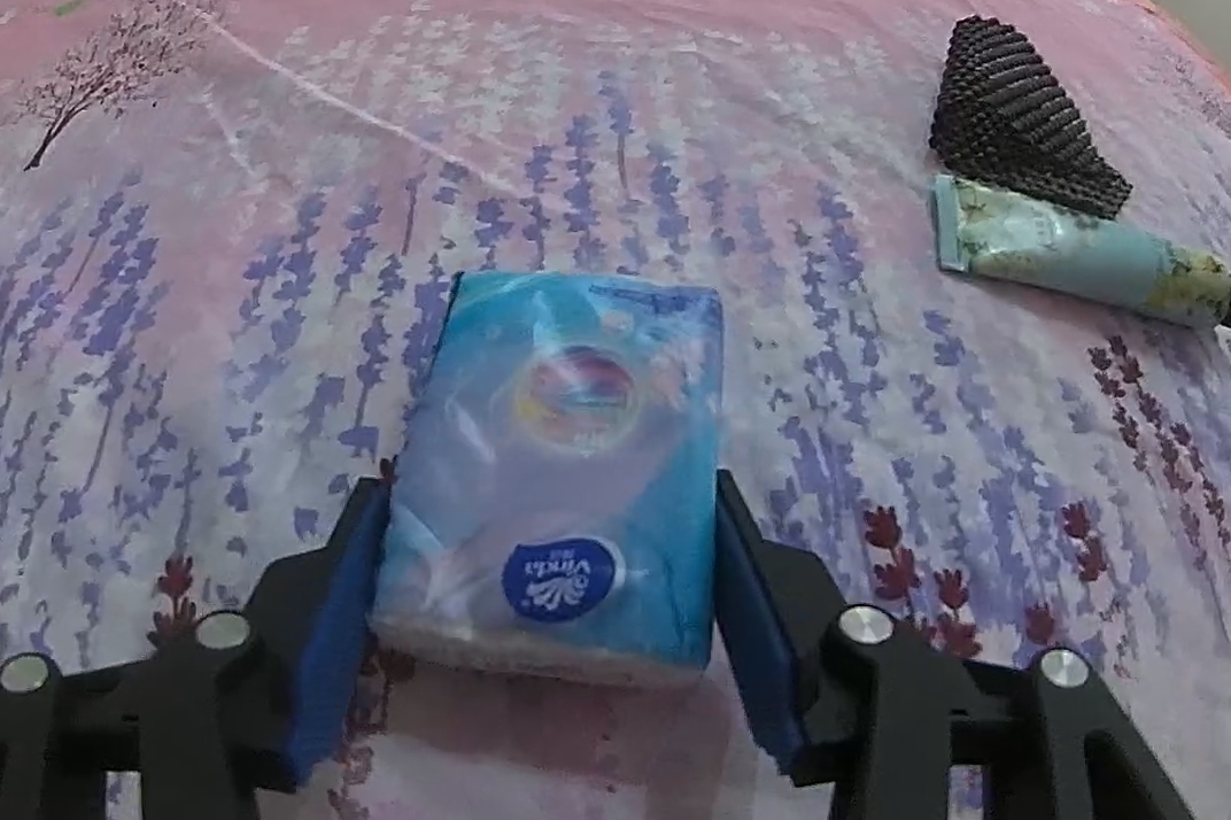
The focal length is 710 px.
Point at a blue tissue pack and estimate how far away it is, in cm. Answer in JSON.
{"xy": [554, 500], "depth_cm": 10.4}
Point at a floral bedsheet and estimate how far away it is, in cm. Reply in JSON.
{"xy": [49, 318], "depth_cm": 15.7}
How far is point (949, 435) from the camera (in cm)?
13.5
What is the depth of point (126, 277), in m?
0.167
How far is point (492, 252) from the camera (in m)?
0.169
